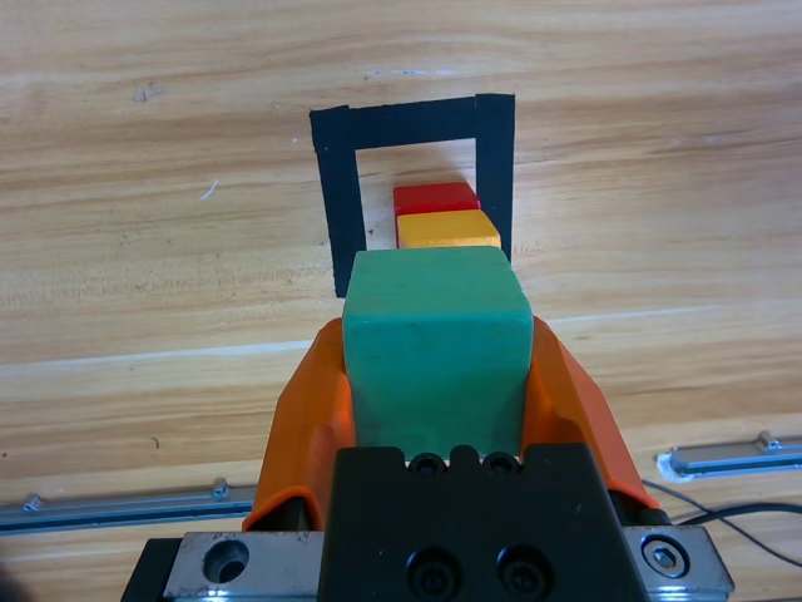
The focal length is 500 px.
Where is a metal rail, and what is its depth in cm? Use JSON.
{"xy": [726, 459], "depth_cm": 34.0}
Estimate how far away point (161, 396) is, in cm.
31.7
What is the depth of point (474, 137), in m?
0.25
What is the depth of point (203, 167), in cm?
25.4
